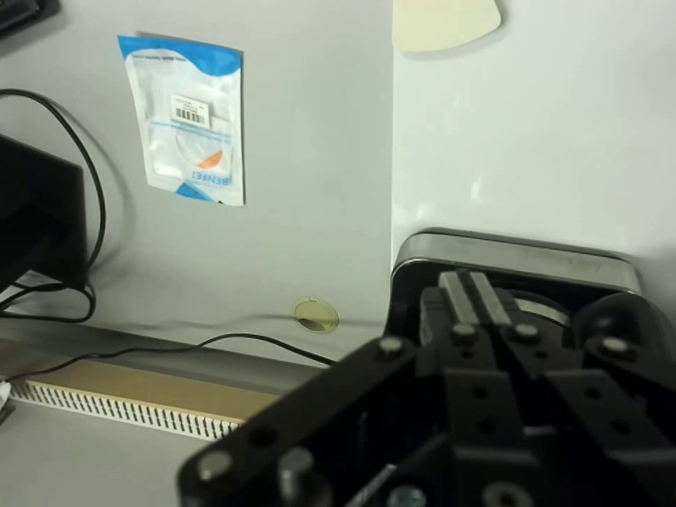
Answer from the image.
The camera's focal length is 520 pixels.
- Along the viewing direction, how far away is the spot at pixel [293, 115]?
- roughly 59.0 cm
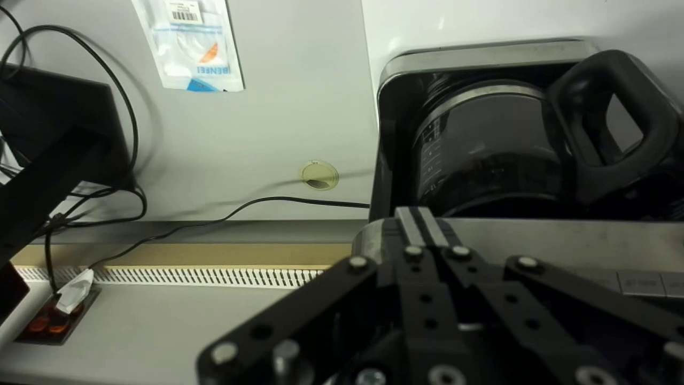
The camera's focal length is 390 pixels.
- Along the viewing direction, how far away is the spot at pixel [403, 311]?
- roughly 9.5 cm
